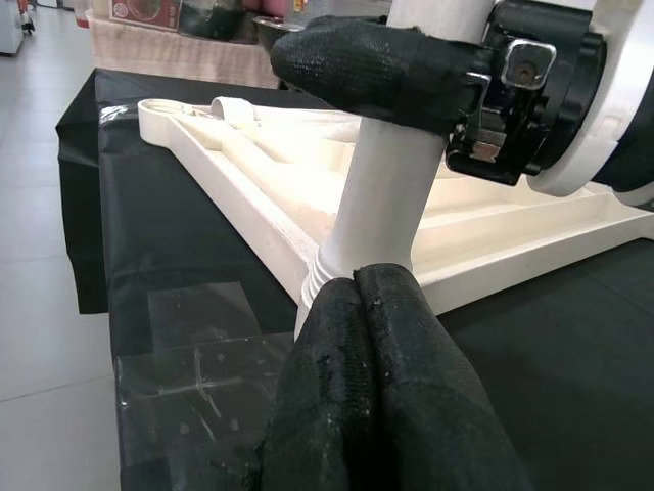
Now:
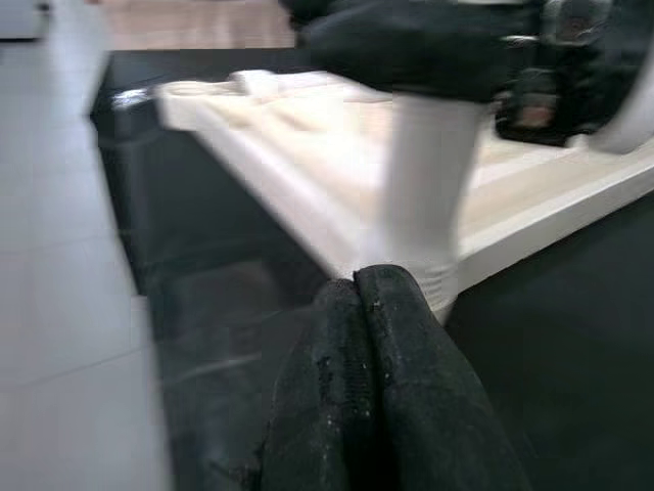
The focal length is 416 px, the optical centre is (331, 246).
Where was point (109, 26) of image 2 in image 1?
[96, 48]
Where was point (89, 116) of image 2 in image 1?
[55, 128]
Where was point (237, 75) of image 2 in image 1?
[215, 100]
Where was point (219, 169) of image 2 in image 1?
[185, 185]
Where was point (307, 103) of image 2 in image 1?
[281, 134]
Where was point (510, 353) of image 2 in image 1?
hidden
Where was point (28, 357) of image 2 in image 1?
out of view
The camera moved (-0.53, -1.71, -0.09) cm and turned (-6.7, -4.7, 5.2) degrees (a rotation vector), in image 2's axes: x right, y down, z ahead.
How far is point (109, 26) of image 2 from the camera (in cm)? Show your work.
Same point in image 1: (96, 48)
Lens distortion: small
Corrected for the turn = (96, 48) rotated by (6.7, 4.7, -5.2) degrees = (107, 17)
Shift in y = 17 - 26 = -9 px, too small to triangulate
Depth by eye: about 93.1 cm
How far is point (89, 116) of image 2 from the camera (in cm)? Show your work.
Same point in image 1: (55, 128)
Lens distortion: small
Corrected for the turn = (55, 128) rotated by (6.7, 4.7, -5.2) degrees = (81, 105)
Shift in y = 105 - 116 = -11 px
Pixels from centre = 105 - 246 = -141 px
Depth = (focal length * move down - pixels from centre * move ahead) / shift = (416 * (-1.71) - (-141) * (-0.09)) / (-11) = (-711.36 - 12.69) / (-11) = -724.05 / (-11) = 65.8 cm
